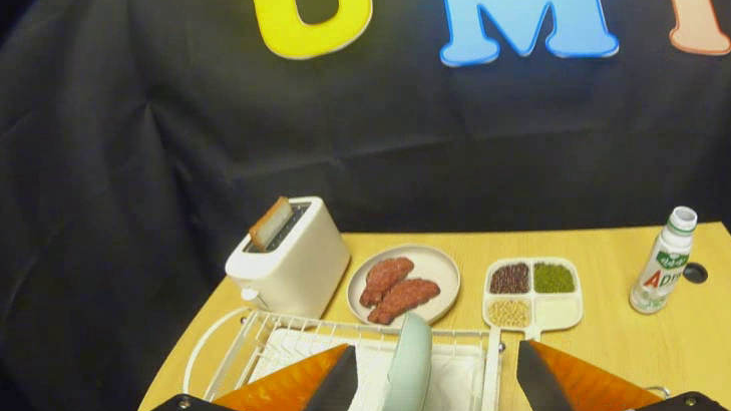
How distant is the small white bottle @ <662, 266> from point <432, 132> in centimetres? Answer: 52.3
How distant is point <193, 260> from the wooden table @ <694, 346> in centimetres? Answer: 126.0
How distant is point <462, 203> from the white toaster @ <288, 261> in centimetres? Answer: 43.3
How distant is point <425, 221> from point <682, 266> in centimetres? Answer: 58.8
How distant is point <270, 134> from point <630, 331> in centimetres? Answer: 87.7
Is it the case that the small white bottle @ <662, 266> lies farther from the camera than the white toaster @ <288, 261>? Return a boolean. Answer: False
